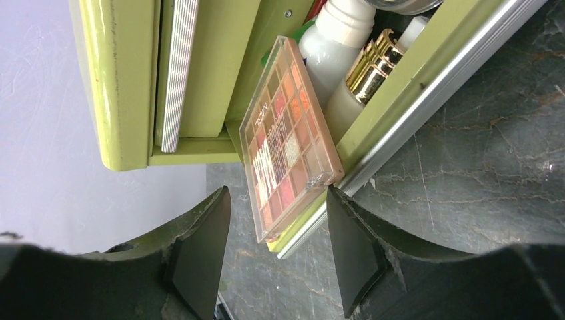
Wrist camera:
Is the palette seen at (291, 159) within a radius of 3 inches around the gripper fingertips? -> yes
